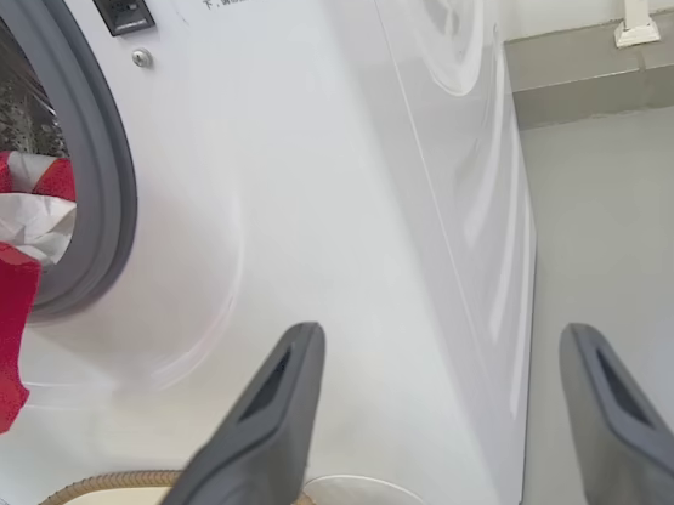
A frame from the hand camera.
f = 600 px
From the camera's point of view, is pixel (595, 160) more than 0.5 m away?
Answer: yes
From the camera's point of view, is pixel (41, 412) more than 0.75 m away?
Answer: no
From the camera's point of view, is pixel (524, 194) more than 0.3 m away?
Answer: yes
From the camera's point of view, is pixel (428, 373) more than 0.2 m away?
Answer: yes
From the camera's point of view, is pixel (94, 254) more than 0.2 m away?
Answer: yes
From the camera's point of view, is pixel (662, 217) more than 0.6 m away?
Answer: yes
